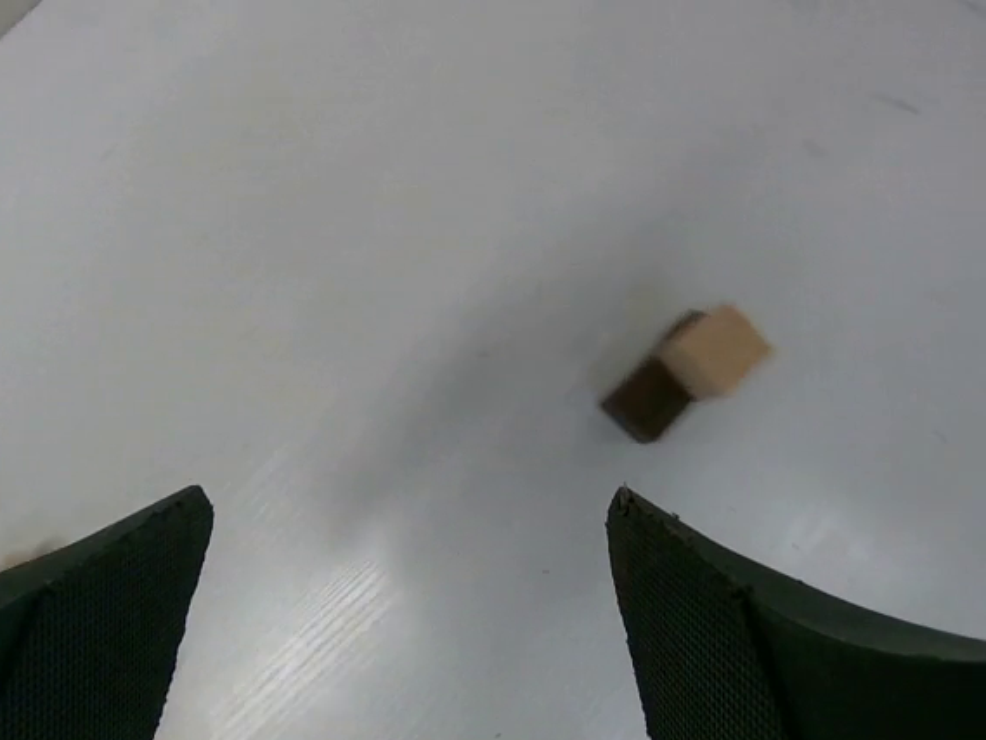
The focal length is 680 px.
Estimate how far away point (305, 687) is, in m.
0.33
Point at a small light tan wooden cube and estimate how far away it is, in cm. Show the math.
Position in the image: (711, 356)
Edge pixels: (679, 382), (751, 322)
Size in the image = √((751 − 679)² + (382 − 322)²) = 94 px
Physical size ≈ 3.8 cm
Depth = focal length × physical size / size in the image = 680 × 3.8 / 94 = 27.5 cm
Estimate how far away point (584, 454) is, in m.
0.34
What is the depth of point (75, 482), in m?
0.34
